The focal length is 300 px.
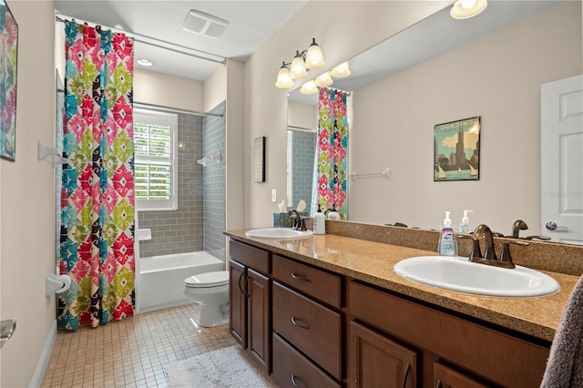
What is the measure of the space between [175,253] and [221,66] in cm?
244

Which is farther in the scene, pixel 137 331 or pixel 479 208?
pixel 137 331

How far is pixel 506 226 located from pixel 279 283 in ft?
3.56

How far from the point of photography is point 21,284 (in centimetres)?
146

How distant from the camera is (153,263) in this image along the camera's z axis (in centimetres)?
378

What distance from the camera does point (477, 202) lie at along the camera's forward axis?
4.38 feet

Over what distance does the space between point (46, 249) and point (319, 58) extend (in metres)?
2.34

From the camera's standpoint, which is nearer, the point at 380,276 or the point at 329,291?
the point at 380,276

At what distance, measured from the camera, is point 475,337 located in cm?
77

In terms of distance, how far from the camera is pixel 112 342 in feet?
7.75

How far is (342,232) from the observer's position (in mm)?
2070

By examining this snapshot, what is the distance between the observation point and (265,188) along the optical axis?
9.97 ft

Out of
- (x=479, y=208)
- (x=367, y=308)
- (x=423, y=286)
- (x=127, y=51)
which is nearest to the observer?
(x=423, y=286)

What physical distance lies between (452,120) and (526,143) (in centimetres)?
33

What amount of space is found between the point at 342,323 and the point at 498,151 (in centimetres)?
95

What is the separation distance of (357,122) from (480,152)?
0.79 meters

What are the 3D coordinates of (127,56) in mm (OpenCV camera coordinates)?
(-1531, -1284, 2836)

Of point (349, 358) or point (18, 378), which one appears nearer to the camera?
point (349, 358)

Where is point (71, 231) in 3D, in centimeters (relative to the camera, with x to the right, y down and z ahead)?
(-186, 32, 256)

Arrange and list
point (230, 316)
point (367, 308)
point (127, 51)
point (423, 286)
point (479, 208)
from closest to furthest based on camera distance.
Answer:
point (423, 286) → point (367, 308) → point (479, 208) → point (230, 316) → point (127, 51)

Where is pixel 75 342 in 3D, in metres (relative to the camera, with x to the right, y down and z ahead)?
(-1.68, 1.16, 2.35)

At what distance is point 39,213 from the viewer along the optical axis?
1879 millimetres

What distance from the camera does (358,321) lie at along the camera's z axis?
1148mm
